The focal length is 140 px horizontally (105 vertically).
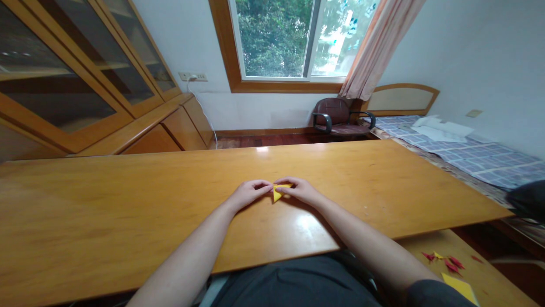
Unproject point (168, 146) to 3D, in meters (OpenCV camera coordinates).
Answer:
(-0.698, -0.067, 0.974)

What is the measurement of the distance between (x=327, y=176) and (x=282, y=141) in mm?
1443

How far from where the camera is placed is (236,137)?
1.987 meters

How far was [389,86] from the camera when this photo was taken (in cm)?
144.9

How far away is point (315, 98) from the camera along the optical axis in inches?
66.08

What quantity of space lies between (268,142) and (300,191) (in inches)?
61.66

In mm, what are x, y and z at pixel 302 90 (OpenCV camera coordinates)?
(354, -974, 1568)

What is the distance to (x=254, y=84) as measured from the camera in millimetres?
1484

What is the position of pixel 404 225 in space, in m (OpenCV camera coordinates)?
(0.344, 0.252, 0.333)

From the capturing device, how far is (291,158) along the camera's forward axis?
1.906 feet

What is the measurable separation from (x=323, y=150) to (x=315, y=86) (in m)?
1.375

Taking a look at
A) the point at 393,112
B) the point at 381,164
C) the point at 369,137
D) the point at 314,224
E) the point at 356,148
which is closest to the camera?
the point at 314,224

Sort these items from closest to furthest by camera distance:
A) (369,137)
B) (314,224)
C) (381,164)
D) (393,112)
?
(314,224) < (381,164) < (369,137) < (393,112)

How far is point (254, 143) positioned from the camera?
190.6 cm

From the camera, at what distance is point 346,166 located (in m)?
0.531

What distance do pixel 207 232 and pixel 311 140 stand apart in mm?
1789

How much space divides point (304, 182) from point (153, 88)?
1.394m

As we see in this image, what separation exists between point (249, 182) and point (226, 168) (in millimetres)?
186

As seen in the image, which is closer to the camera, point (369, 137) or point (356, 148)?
point (356, 148)

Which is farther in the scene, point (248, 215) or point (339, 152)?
point (339, 152)

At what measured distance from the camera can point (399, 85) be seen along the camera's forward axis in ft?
4.689

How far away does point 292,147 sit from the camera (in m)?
0.648
